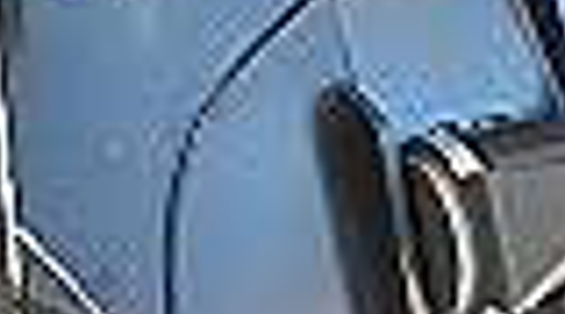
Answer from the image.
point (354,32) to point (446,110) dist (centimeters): 10
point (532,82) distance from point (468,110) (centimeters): 6
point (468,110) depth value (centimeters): 50
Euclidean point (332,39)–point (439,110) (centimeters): 11
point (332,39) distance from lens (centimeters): 45
